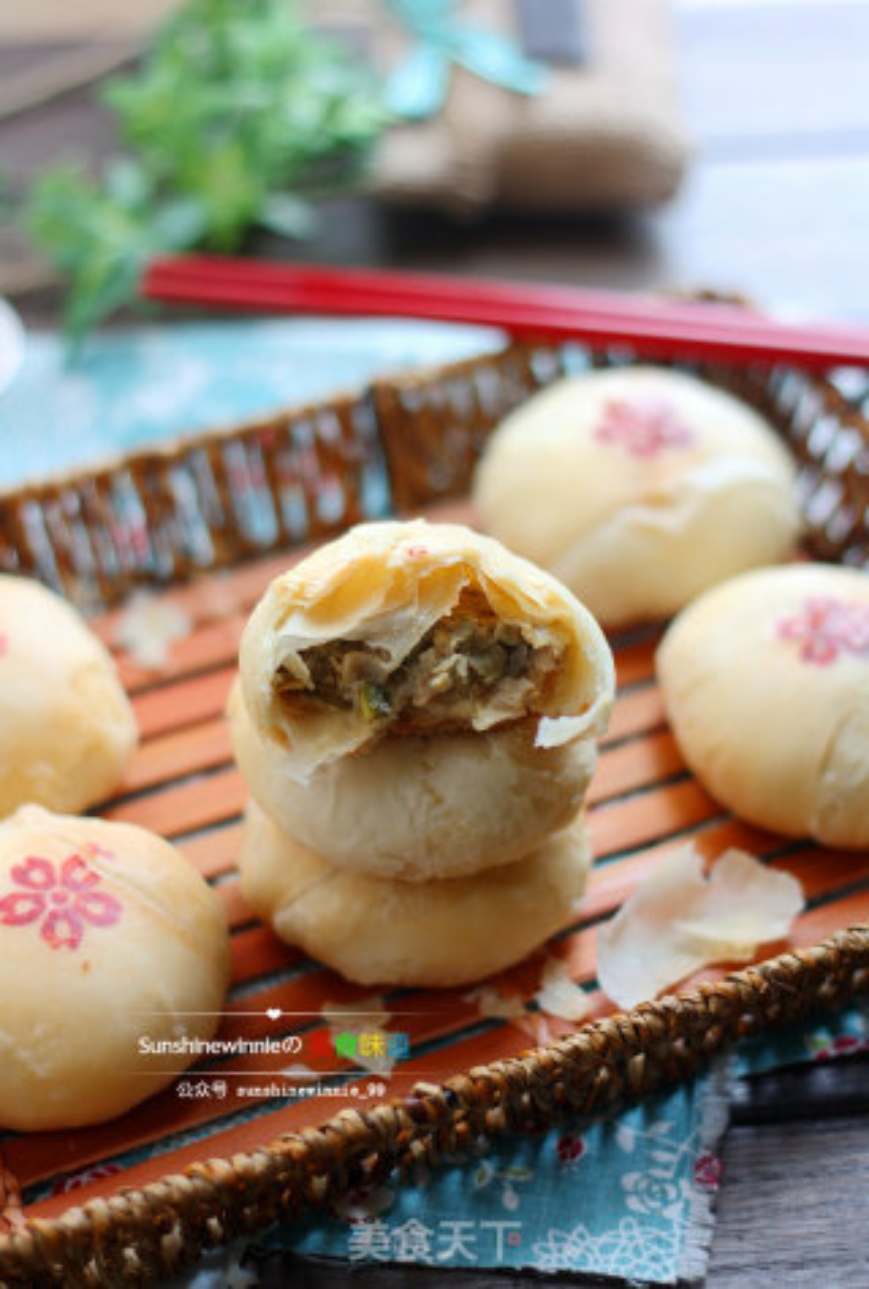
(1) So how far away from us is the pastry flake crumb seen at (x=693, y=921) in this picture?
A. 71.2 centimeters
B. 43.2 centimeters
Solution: B. 43.2 centimeters
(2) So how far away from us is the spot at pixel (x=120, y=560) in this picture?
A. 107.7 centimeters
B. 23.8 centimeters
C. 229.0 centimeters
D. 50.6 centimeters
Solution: D. 50.6 centimeters
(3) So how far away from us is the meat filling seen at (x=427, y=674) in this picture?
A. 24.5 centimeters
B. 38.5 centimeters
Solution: B. 38.5 centimeters
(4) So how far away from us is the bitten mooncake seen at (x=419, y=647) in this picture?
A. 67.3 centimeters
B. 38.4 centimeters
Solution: B. 38.4 centimeters
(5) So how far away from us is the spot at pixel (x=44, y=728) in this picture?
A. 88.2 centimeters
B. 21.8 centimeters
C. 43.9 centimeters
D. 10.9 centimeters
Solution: C. 43.9 centimeters
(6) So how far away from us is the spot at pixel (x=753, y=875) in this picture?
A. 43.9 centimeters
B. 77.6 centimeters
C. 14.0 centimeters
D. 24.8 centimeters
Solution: A. 43.9 centimeters
